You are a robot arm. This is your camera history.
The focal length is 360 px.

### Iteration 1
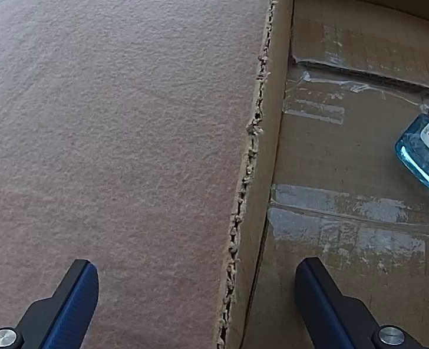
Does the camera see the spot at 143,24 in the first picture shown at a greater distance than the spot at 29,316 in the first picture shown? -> Yes.

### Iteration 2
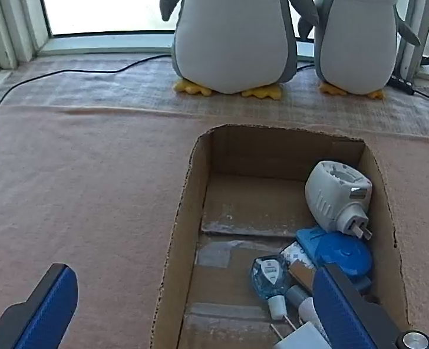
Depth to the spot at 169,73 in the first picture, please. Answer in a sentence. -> Measured from the camera, the spot at 169,73 in the first picture is 179 mm away.
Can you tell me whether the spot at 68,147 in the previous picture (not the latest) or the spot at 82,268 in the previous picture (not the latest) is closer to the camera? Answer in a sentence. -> Of the spot at 68,147 in the previous picture (not the latest) and the spot at 82,268 in the previous picture (not the latest), nearest the camera position is the spot at 82,268 in the previous picture (not the latest).
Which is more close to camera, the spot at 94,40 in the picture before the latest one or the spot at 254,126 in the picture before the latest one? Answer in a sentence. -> Out of the spot at 94,40 in the picture before the latest one and the spot at 254,126 in the picture before the latest one, closest to the camera is the spot at 254,126 in the picture before the latest one.
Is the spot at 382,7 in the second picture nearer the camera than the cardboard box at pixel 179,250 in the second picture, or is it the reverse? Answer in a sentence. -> Between the spot at 382,7 in the second picture and the cardboard box at pixel 179,250 in the second picture, the one that comes first in depth is the cardboard box at pixel 179,250 in the second picture.
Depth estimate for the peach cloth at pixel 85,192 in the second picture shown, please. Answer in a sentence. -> Measured from the camera, the peach cloth at pixel 85,192 in the second picture shown is 376 mm away.
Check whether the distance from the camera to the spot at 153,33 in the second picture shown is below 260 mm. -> No.
